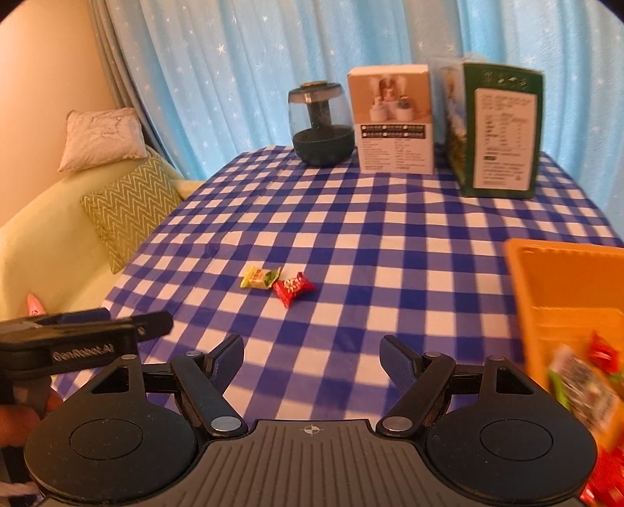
Input: Which is at less depth: pixel (217, 131) or pixel (103, 463)?
a. pixel (103, 463) b. pixel (217, 131)
Output: a.
Input: pixel (181, 66) vs pixel (155, 156), which is further away
a. pixel (181, 66) b. pixel (155, 156)
Output: b.
Input: How far is pixel (85, 341) from where the picture was taken?
a. 5 inches b. 8 inches
Output: a.
Input: Which is more close to camera, pixel (464, 61) or pixel (174, 481)?
a. pixel (464, 61) b. pixel (174, 481)
Output: b.
Input: How far apart are pixel (174, 481) and pixel (155, 156) in real space, point to point?
a. 475 inches b. 235 inches c. 57 inches d. 116 inches
Output: c.
